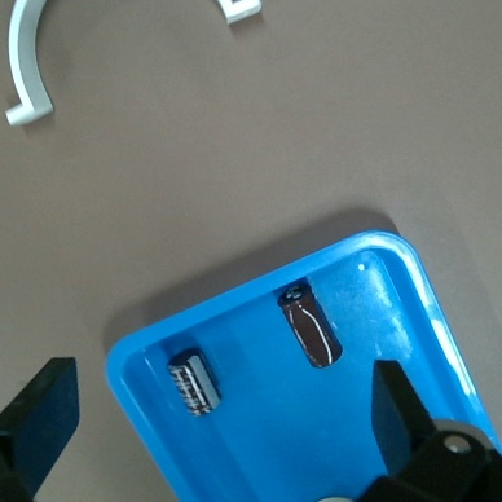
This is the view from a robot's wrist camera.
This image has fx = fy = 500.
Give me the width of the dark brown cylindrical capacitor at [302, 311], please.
1.0 in
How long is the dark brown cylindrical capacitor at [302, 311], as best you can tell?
2.6 in
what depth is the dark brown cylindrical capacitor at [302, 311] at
15.1 in
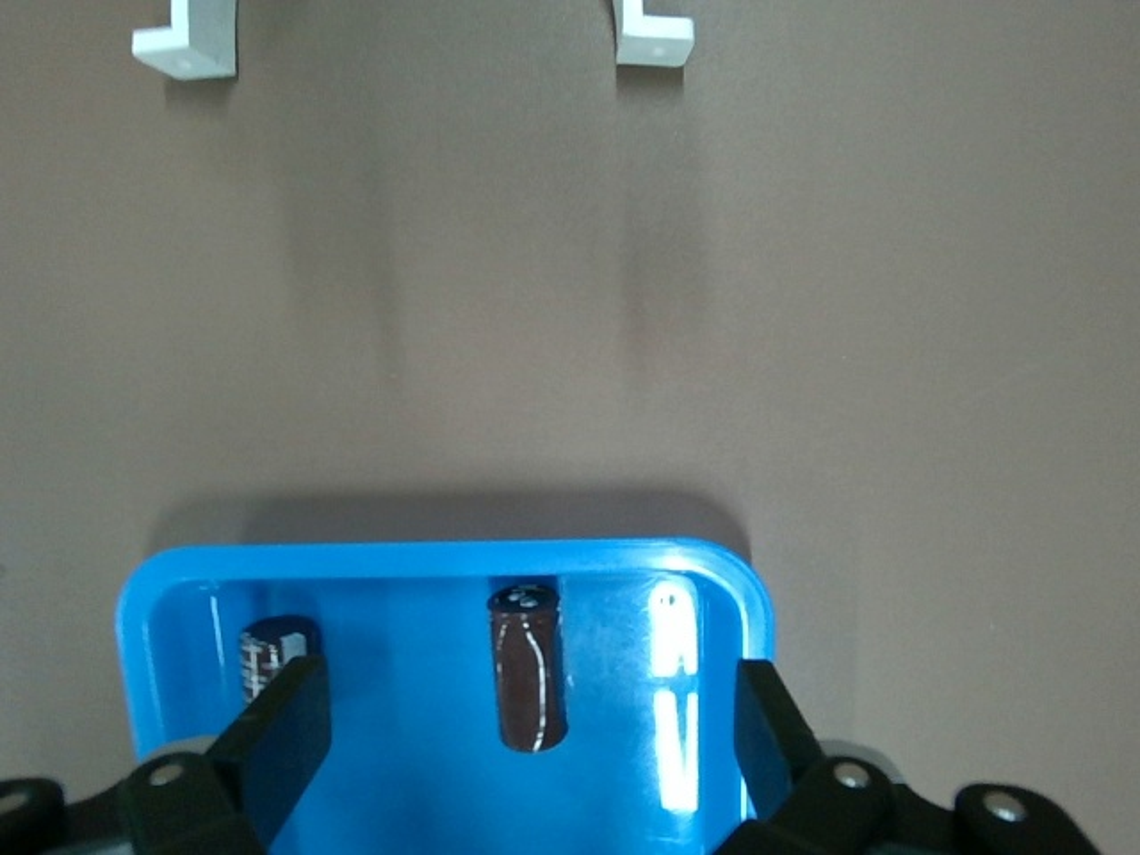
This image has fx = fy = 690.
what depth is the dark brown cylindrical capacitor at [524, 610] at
10.7 in
